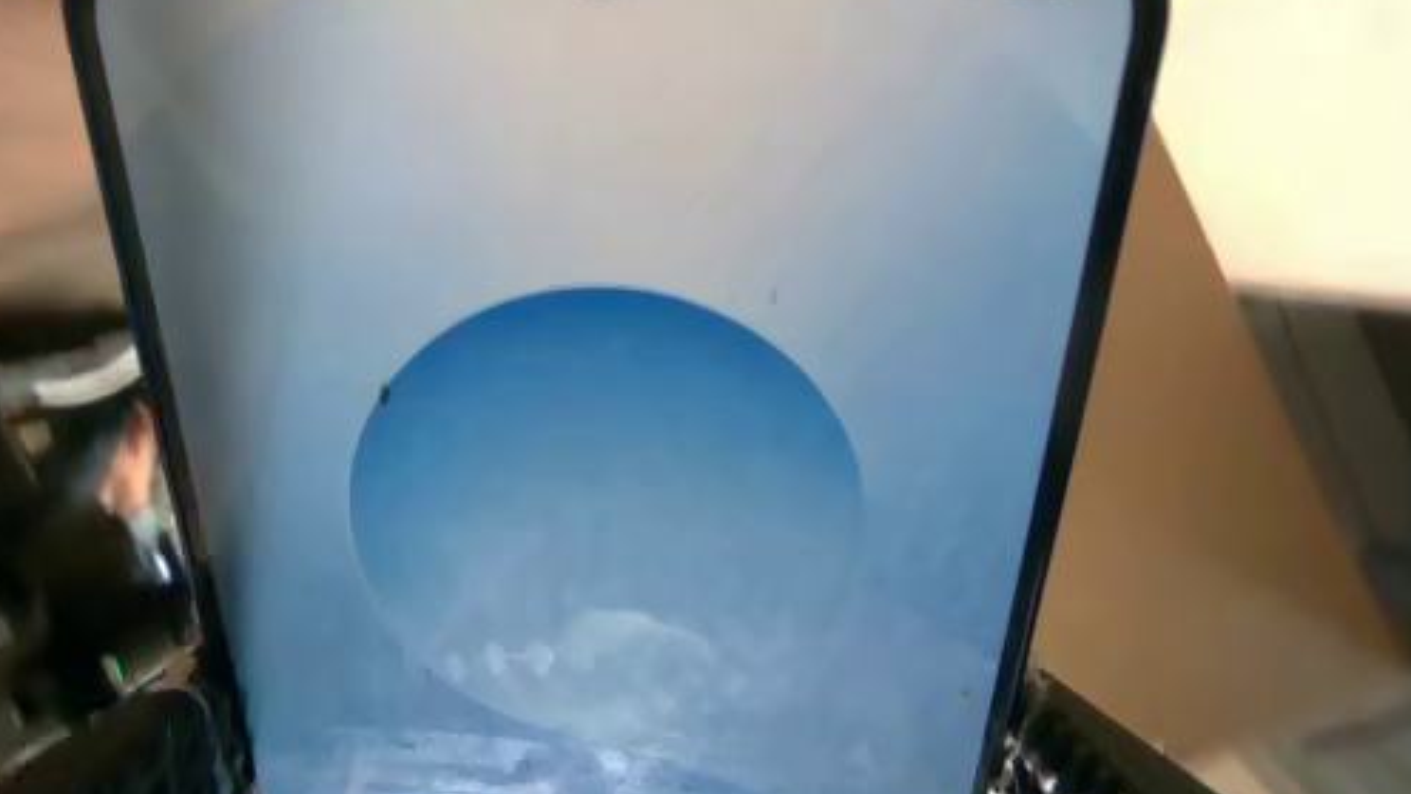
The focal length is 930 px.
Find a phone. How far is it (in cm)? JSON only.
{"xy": [613, 169], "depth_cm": 7.1}
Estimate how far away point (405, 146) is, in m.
0.071
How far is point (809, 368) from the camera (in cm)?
7.7
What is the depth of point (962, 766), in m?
0.093
